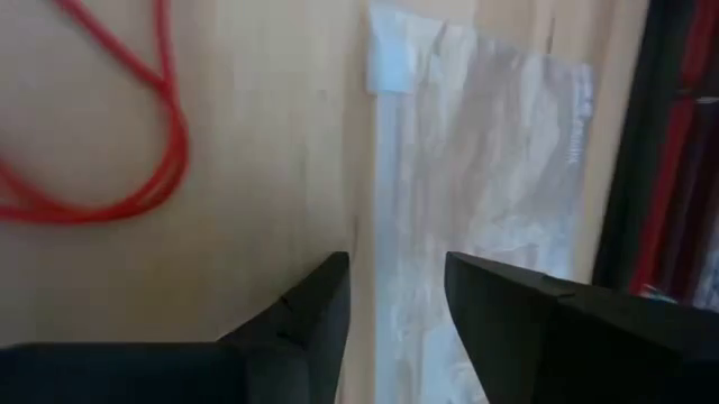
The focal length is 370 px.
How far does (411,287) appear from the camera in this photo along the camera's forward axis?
0.13m

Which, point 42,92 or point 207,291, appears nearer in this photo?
point 42,92

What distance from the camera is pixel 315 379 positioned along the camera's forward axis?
6.1cm

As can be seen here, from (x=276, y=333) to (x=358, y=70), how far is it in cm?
7.1

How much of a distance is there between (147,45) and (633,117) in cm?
28.4

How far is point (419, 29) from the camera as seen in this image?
109mm

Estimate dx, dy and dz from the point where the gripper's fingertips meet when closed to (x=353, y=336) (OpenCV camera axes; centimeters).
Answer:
(-1.3, 2.3, 0.6)

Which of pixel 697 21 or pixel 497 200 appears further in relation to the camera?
pixel 697 21

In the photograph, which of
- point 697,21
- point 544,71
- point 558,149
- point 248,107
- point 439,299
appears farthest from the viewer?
point 697,21

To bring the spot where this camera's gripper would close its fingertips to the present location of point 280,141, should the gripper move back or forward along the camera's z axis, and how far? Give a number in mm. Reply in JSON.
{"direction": "back", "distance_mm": 20}

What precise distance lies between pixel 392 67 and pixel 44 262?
92 mm

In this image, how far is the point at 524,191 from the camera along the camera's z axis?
0.549 ft

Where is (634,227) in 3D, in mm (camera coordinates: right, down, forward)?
(186, 15, 245)

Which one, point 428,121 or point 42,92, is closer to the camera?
point 42,92

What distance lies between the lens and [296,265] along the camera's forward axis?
98 mm

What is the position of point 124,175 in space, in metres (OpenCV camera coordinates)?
(-0.045, -0.006, 0.069)

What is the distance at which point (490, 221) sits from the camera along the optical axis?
6.01 inches

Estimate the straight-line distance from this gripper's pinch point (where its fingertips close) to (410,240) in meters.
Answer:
0.02

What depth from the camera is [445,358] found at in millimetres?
149

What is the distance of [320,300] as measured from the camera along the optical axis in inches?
2.84

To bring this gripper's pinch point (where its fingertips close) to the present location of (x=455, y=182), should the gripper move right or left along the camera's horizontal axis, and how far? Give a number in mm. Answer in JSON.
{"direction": "right", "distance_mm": 24}

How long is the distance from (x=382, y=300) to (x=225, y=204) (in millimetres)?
62

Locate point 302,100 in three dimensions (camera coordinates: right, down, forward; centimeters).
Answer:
(-1.4, -2.6, 9.1)

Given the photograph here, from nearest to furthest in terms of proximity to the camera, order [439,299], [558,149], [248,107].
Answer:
[248,107]
[439,299]
[558,149]

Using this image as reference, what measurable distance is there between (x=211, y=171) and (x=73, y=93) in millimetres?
27

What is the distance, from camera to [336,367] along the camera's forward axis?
82 millimetres

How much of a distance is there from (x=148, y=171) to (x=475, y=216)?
11.5cm
